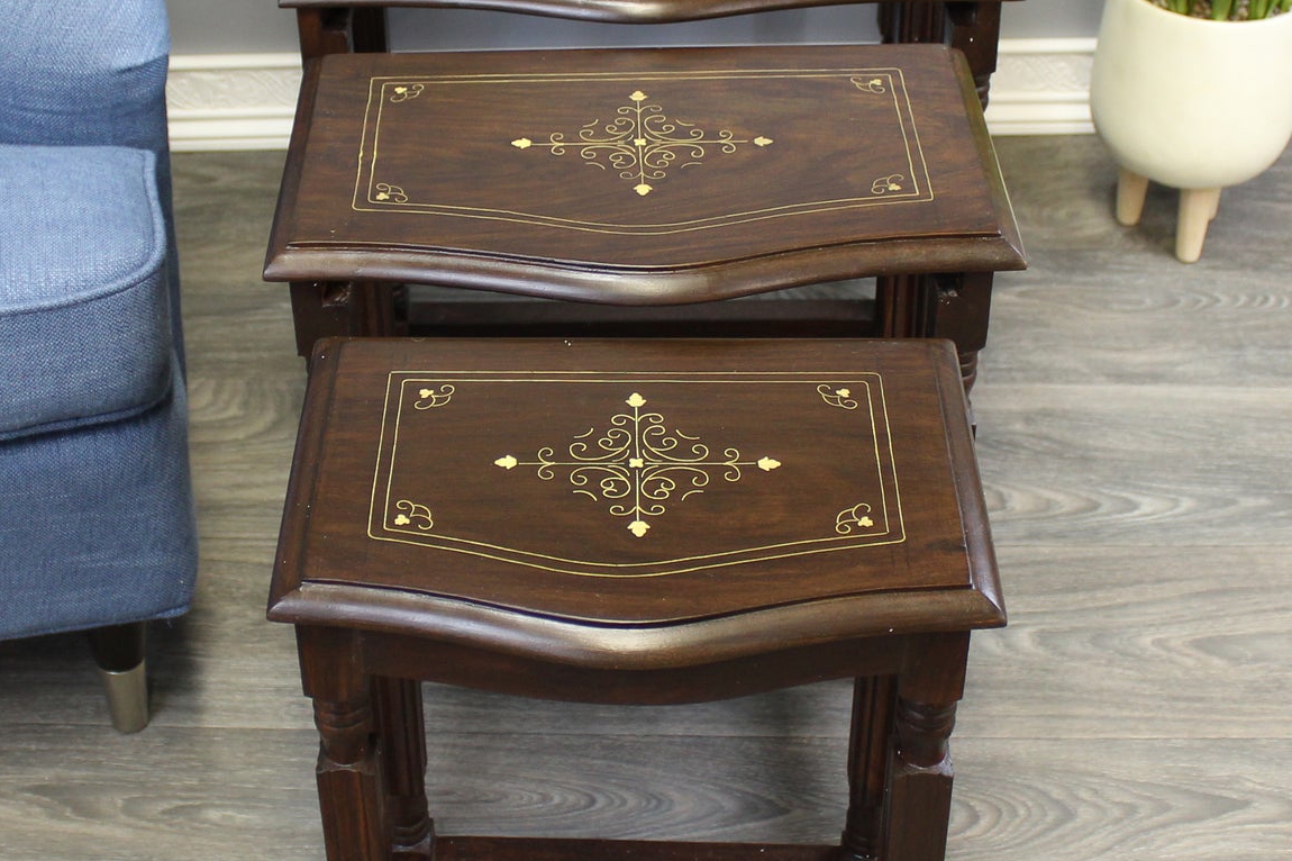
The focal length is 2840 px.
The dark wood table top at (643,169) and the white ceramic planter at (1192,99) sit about 2.1 feet from each other.
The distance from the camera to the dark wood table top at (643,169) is 5.0 feet.
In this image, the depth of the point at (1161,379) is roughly 6.6 feet.
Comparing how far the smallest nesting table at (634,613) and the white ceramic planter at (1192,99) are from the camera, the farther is the white ceramic planter.
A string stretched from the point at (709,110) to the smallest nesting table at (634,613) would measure 1.2 feet.
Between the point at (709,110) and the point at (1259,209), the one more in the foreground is the point at (709,110).
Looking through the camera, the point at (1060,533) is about 6.1 feet away.
